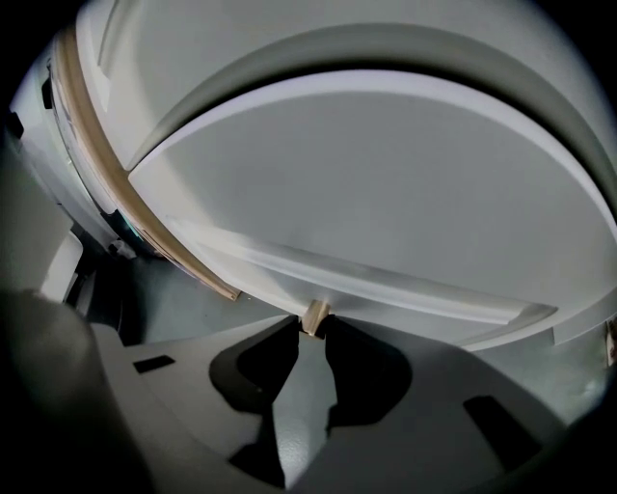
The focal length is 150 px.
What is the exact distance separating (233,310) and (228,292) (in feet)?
0.169

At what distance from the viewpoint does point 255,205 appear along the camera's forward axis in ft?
0.217

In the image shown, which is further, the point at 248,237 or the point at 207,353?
the point at 248,237

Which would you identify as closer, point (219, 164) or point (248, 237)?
point (219, 164)

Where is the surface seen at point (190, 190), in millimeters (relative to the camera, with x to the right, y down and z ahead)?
(-80, -37, 76)

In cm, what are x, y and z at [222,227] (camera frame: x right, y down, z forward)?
(-6.3, -1.4, 9.2)

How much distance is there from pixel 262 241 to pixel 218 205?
0.035 meters

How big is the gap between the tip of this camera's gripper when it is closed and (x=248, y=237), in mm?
70

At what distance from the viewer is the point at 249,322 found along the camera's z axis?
270mm

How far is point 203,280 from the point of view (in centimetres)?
22.5

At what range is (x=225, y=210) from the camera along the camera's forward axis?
77mm

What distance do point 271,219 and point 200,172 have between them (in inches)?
1.94

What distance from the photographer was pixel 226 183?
0.063 m

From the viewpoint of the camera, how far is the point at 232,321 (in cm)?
27.5

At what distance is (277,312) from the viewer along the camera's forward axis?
0.894 ft

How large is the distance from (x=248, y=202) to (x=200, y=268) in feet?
0.680

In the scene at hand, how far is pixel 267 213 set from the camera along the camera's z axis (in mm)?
68

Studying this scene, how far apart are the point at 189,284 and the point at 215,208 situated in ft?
1.356

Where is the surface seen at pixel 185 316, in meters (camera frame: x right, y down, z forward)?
(-0.326, 0.179, 0.284)

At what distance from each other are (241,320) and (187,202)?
0.897ft

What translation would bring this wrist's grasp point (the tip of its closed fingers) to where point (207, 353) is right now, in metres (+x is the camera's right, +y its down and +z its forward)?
(-0.041, -0.004, -0.057)

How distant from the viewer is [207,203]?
78mm

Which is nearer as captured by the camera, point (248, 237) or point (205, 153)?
point (205, 153)
